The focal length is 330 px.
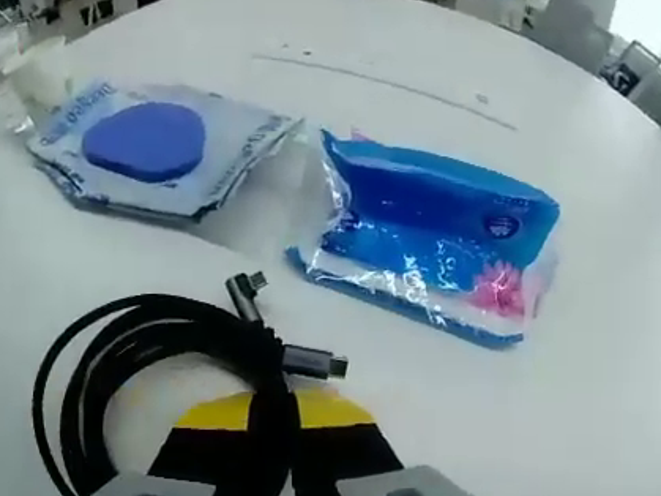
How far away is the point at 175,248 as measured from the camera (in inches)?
6.44

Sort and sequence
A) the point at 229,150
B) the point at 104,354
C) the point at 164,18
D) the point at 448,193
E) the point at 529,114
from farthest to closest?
the point at 164,18 > the point at 529,114 > the point at 229,150 > the point at 448,193 > the point at 104,354

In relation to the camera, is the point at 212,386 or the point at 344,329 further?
the point at 344,329

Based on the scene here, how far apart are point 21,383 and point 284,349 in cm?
14.0

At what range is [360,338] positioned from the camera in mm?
146

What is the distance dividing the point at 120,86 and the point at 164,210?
0.759 feet

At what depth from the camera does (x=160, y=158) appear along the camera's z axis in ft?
0.623

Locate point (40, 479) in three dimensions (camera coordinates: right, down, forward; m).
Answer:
(-0.124, 0.107, 0.077)

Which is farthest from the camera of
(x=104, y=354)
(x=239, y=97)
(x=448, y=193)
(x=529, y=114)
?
(x=529, y=114)

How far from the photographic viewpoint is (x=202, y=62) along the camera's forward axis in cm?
31.1

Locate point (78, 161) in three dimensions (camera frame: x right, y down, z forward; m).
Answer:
(-0.183, -0.066, 0.188)

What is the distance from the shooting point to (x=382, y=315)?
15.4cm

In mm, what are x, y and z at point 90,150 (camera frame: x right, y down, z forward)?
(-172, -74, 190)

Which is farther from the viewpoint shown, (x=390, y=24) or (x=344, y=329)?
(x=390, y=24)

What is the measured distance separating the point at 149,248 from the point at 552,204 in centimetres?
21.6

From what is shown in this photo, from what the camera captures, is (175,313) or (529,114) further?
(529,114)

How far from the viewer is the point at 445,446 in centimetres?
11.8

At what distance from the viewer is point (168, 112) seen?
218 millimetres

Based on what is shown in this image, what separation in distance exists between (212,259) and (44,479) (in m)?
0.144

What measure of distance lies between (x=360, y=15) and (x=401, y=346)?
560 millimetres

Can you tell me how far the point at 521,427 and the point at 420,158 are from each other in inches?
5.54

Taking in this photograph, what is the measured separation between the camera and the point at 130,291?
14.4 centimetres

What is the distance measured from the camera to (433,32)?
465 mm
